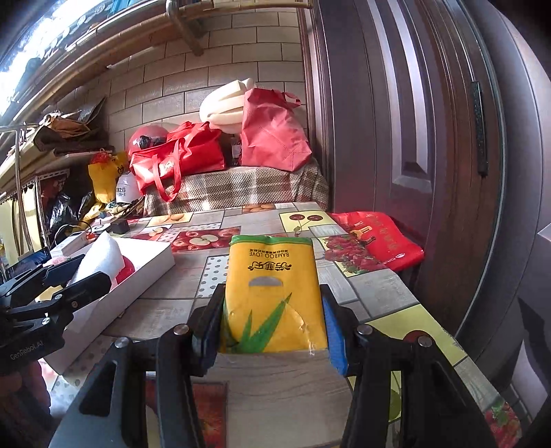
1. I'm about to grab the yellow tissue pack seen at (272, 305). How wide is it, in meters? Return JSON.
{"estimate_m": 0.048}
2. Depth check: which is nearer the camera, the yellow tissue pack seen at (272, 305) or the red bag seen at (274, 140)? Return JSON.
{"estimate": "yellow tissue pack"}
